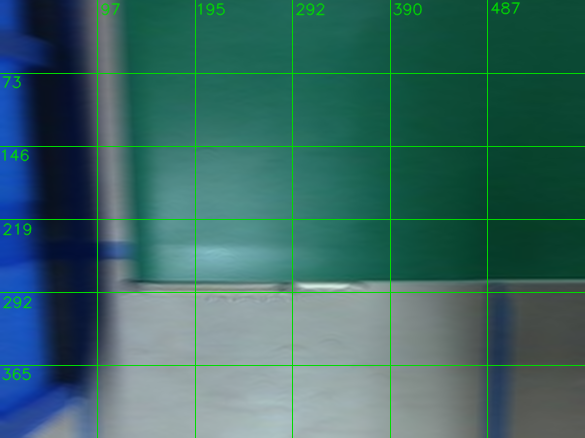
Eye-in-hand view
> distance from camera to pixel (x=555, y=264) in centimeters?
About 38.3cm
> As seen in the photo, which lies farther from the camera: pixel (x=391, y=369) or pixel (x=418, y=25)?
Pixel (x=391, y=369)
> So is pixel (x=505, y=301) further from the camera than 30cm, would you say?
Yep
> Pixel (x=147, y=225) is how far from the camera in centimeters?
About 41.3cm
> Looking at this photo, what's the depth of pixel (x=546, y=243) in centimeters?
About 38.4cm
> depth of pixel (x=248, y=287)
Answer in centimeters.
About 40.6cm
